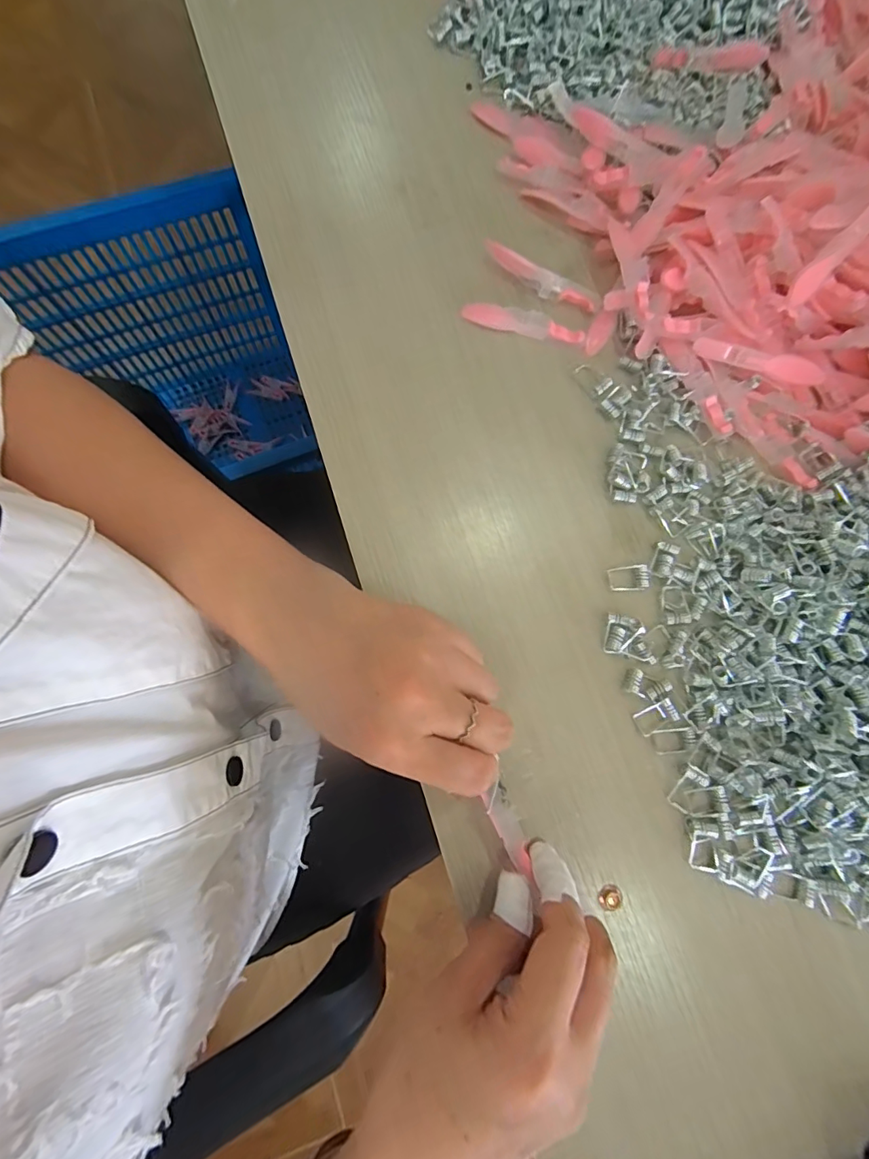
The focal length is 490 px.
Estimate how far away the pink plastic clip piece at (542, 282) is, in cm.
31.5
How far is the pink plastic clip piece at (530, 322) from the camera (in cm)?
30.7
